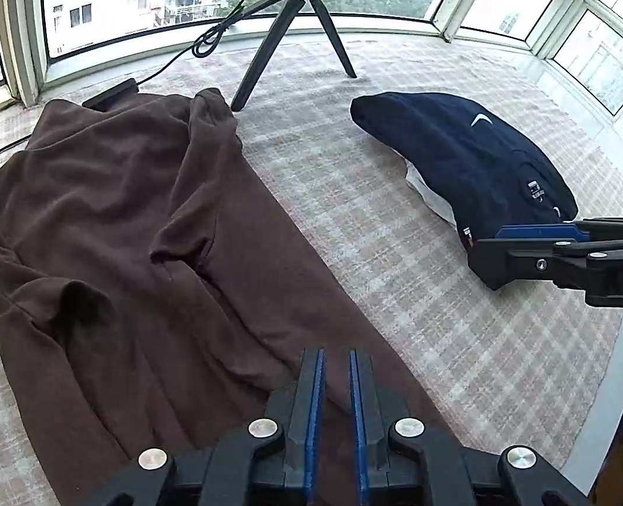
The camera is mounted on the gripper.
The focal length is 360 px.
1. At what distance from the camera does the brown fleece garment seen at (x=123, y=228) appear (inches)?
10.4
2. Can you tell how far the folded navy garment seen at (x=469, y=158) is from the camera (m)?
0.345
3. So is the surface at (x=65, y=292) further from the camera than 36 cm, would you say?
No
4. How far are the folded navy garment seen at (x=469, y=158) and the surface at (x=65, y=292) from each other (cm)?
38.2
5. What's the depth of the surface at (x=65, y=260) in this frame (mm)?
235
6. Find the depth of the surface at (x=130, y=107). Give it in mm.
315
